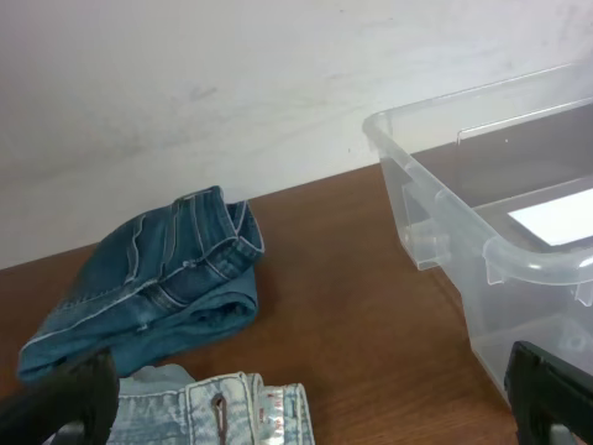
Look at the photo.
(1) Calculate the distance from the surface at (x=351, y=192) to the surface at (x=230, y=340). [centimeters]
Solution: Estimated: 28.5 centimeters.
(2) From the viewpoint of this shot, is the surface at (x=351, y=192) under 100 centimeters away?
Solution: yes
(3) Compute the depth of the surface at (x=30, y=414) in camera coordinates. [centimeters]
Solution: 6.9 centimeters from the camera.
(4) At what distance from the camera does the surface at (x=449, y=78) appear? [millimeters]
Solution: Maybe 592 millimeters.
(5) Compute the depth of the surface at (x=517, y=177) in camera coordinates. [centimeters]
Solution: Looks like 42.7 centimeters.
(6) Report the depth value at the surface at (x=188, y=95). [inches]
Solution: The surface at (x=188, y=95) sits about 21.9 inches away.
